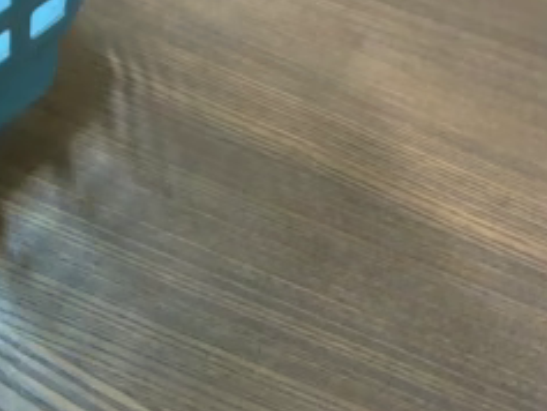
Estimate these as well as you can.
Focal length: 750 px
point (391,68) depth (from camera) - 0.36 metres
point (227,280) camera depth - 0.27 metres
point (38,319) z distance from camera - 0.25 metres
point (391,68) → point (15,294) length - 0.21 metres
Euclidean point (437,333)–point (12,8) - 0.18 metres
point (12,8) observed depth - 0.24 metres
